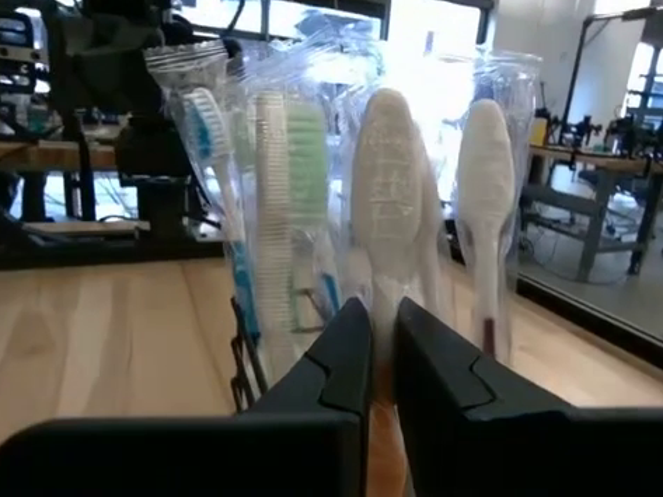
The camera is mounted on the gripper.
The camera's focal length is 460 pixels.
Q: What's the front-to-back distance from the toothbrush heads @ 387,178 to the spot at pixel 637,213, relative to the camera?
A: That's about 120.3 in.
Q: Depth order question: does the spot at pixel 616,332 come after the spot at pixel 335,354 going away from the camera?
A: yes
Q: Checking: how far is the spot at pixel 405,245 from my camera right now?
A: The spot at pixel 405,245 sits about 4.2 in away.
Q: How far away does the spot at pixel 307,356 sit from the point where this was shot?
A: Its depth is about 3.0 in.
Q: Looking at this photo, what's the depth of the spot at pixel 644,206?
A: 122.5 in or so.
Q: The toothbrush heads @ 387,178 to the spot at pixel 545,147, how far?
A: Roughly 137.1 in.
